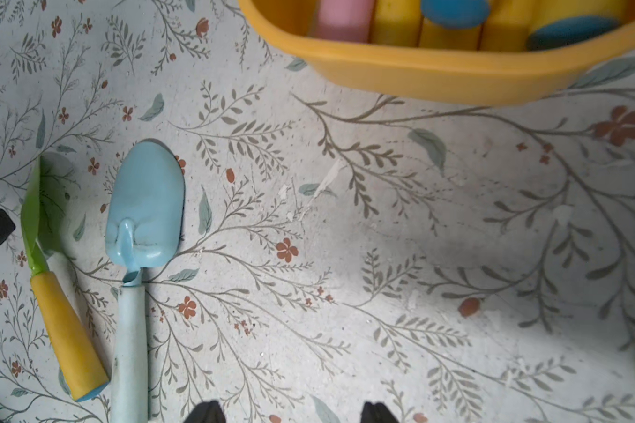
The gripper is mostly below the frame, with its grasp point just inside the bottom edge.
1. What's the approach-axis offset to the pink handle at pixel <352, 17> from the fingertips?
109 mm
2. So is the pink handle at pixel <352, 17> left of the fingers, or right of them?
right
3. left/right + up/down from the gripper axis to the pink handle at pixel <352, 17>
right 26 mm / up 108 mm
